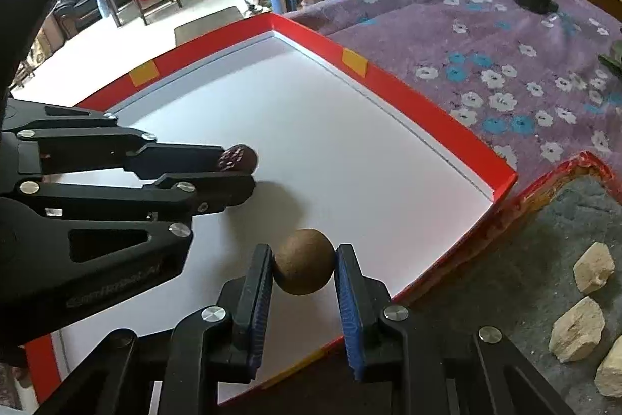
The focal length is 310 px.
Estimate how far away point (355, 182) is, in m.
0.168
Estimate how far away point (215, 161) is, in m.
0.160
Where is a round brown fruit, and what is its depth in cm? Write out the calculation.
Position in the image: (304, 260)
Endpoints: (280, 286), (327, 239)
Size in pixels = sqrt((327 - 280)**2 + (286 - 239)**2) = 66 px
Physical size ~ 2.5 cm
Distance = focal length * physical size / size in pixels = 310 * 2.5 / 66 = 11.7 cm
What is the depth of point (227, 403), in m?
0.088
